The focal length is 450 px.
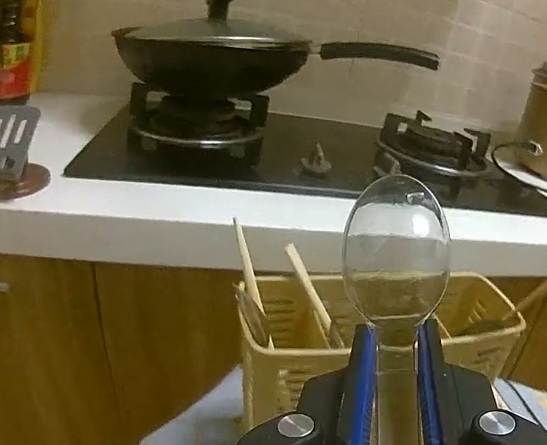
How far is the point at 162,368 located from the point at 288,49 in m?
0.439

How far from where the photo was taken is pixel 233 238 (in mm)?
442

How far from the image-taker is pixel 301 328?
1.023ft

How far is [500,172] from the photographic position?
2.526 ft

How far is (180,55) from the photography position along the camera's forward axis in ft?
1.815

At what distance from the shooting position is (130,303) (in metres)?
0.476

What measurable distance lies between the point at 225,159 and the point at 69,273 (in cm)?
25.0

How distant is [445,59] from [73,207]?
894 mm

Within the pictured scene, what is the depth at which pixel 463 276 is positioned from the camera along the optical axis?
0.322 m

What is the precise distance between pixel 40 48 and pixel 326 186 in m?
0.733

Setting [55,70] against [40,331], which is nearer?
[40,331]

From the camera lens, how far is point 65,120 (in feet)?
2.270

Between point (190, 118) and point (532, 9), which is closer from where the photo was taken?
point (190, 118)

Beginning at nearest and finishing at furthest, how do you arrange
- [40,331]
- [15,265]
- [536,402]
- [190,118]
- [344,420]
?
[344,420] → [536,402] → [15,265] → [40,331] → [190,118]

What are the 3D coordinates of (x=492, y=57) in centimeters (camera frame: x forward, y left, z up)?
(97.7, -52.5, 42.2)

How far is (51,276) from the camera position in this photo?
448 mm

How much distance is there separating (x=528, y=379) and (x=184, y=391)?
1.832 feet

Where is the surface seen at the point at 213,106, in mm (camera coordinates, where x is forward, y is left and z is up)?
(679, 97, 175)

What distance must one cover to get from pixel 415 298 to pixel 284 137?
636mm

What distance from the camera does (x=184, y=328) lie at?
497 millimetres

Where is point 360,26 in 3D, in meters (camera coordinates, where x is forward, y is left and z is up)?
(0.929, -0.174, 0.435)

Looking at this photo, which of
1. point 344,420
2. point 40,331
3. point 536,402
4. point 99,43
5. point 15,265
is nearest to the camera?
point 344,420

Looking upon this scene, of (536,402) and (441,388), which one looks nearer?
(441,388)
